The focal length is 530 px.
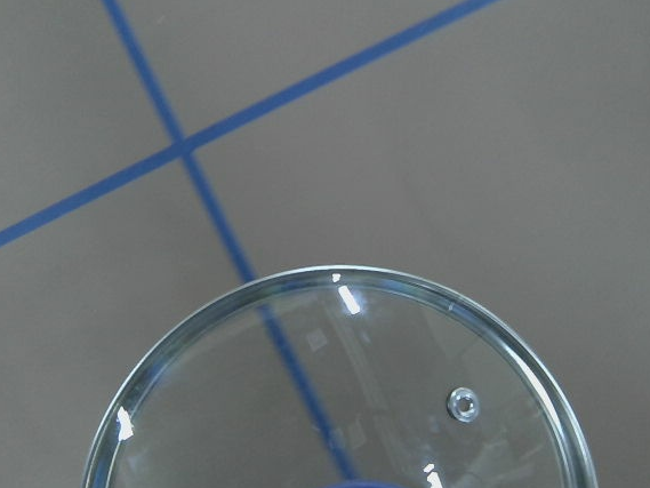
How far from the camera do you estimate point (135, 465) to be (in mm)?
219

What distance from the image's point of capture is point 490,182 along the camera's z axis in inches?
14.18

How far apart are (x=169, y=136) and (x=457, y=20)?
0.211 meters

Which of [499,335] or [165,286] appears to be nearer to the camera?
[499,335]

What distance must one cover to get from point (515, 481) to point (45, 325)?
1.044 ft

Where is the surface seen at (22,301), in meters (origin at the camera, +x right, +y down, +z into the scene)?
(-0.214, 0.040, 0.371)

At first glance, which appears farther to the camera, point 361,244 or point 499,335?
point 361,244

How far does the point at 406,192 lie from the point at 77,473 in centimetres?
30.4

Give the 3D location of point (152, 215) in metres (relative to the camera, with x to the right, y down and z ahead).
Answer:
(-0.120, -0.020, 0.368)

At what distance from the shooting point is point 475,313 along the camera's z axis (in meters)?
0.221

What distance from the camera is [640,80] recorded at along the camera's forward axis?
0.357 meters

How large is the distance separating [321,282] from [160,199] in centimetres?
18.7

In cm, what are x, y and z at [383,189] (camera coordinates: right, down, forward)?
(4.0, -3.7, 36.3)

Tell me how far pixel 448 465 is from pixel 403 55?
259 millimetres

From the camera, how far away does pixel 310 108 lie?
1.196ft

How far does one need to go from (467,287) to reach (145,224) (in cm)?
22.6

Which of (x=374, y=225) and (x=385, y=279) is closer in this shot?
(x=385, y=279)

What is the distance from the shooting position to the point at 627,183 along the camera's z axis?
1.171 ft

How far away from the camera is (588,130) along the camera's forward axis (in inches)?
14.10

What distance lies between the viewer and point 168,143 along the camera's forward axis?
0.368 metres

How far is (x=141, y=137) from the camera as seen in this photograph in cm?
36.9
